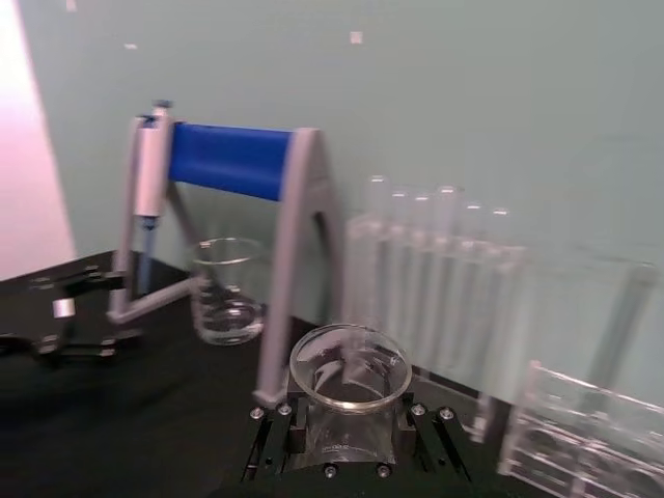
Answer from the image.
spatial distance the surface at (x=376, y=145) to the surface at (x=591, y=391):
312 millimeters
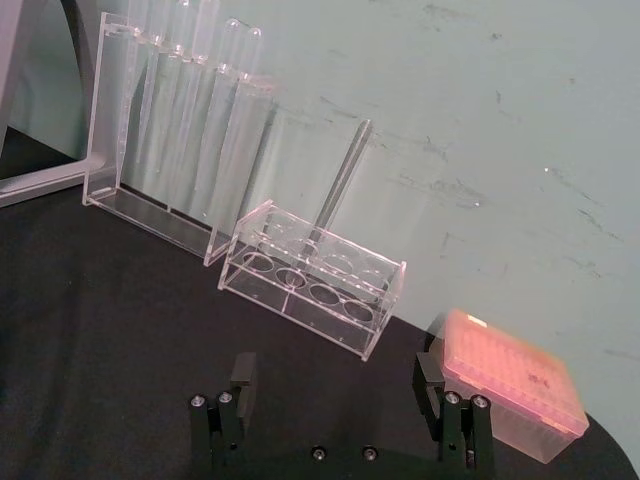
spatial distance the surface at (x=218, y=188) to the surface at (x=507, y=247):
308 millimeters
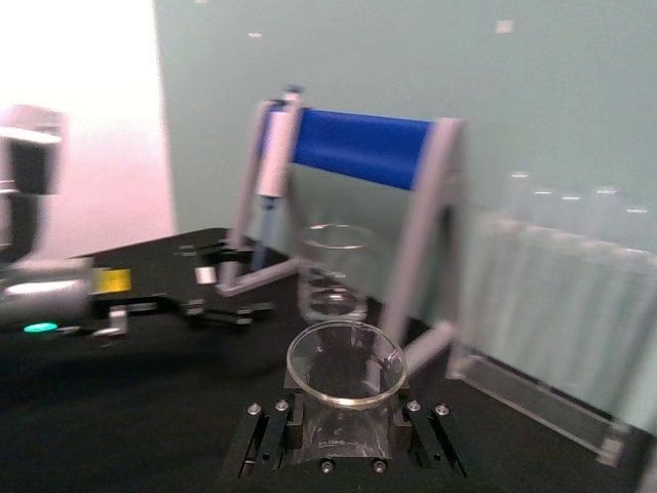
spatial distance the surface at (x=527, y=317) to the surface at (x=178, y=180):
850 millimeters
